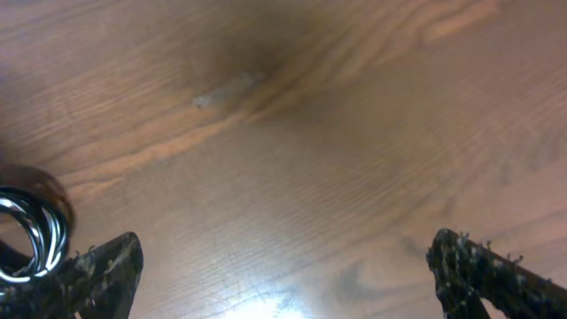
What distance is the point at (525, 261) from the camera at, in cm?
29.6

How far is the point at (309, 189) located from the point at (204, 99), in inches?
5.9

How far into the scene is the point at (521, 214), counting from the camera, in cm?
30.2

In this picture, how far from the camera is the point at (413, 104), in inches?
12.4

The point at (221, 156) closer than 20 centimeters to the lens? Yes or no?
No.

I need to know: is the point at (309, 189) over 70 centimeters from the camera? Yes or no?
No.

